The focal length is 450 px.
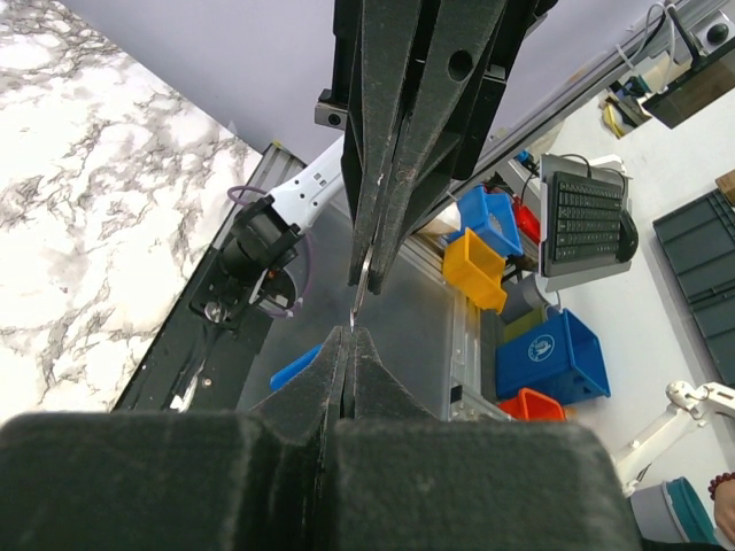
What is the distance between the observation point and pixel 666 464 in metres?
1.893

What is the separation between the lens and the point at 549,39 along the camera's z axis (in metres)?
0.647

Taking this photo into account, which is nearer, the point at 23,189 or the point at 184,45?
the point at 23,189

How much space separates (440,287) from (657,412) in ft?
5.446

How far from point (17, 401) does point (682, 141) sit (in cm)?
335.0

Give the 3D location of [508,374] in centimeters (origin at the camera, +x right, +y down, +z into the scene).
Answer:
(73.0, 49.7, 238.1)

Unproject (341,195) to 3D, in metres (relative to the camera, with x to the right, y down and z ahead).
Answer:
(-0.058, -0.170, 0.897)

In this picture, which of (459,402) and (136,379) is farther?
(459,402)

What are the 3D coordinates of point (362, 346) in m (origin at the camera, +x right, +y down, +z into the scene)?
(-0.002, 0.018, 0.123)

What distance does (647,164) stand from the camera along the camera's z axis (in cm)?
286.6

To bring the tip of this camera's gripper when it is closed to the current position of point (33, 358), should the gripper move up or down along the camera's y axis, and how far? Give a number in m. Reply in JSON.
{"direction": "down", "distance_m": 0.060}

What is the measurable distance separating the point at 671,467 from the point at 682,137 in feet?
6.525

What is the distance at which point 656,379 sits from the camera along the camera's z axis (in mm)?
2122

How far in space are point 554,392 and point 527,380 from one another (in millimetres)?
139

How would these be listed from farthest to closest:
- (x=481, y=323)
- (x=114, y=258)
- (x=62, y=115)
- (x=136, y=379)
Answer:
(x=481, y=323), (x=62, y=115), (x=114, y=258), (x=136, y=379)

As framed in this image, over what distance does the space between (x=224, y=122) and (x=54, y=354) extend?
1.723 ft

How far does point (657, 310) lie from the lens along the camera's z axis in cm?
229.5

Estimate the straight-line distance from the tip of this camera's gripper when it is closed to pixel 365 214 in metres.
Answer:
0.042

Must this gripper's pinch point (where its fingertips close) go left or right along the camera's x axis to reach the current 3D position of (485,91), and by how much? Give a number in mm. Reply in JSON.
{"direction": "right", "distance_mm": 52}

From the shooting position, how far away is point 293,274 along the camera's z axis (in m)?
0.734

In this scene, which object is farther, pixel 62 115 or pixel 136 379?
pixel 62 115

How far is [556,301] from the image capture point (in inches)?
110.01

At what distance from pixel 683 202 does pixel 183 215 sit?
2.762 meters

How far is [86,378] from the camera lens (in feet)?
1.543

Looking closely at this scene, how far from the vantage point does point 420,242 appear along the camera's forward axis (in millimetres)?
1039

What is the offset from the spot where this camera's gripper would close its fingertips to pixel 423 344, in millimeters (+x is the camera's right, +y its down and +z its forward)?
(108, 105, 721)

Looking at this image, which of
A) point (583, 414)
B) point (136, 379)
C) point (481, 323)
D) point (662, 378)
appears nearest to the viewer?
point (136, 379)
